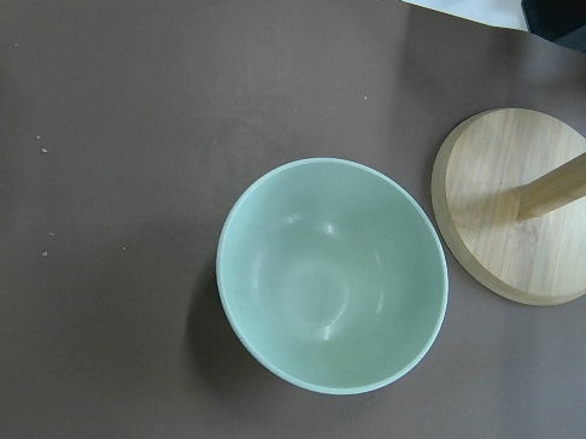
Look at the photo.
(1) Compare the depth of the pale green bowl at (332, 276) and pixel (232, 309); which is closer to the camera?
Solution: pixel (232, 309)
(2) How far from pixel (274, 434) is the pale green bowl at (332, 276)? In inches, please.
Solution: 4.0 in
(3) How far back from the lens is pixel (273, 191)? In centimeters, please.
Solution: 32.6 cm
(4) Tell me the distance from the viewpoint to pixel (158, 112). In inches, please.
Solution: 14.8 in
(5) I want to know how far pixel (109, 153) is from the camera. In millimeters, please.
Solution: 359 mm
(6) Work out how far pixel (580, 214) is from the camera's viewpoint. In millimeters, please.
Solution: 421 mm
